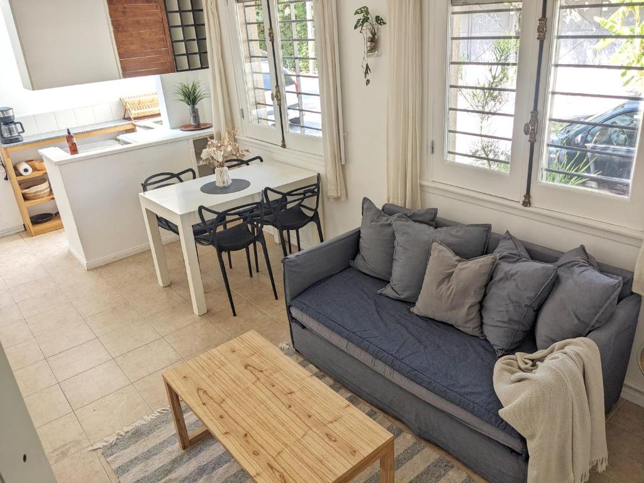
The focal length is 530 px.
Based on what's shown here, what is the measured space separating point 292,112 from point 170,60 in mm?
1583

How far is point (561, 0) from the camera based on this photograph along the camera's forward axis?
2480 millimetres

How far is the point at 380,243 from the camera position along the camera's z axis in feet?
10.6

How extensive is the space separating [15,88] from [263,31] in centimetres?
317

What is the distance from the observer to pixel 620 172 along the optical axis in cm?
253

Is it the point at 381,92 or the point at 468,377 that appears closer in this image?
the point at 468,377

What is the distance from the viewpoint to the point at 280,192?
155 inches

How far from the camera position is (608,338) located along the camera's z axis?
7.33ft

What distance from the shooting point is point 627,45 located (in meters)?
2.34

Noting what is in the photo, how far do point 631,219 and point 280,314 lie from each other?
2328 millimetres

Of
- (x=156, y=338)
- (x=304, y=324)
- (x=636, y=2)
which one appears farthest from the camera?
(x=156, y=338)

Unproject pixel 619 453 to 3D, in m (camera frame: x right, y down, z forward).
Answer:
(1.40, 0.99, 2.50)

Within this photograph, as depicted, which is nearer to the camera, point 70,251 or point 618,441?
point 618,441

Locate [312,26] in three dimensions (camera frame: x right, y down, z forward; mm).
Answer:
(-70, -1552, 3840)

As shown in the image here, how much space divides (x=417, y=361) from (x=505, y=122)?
1391 mm

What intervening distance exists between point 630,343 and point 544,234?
693mm

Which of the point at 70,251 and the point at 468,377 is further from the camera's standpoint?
the point at 70,251

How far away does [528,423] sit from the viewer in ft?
6.64

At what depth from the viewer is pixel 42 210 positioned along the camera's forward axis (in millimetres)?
5945

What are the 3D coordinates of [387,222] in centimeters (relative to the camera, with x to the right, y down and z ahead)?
(40, -12, 325)

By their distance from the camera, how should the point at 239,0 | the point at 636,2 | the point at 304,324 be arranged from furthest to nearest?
the point at 239,0 → the point at 304,324 → the point at 636,2

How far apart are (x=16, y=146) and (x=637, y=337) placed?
220 inches

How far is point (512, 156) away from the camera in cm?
293
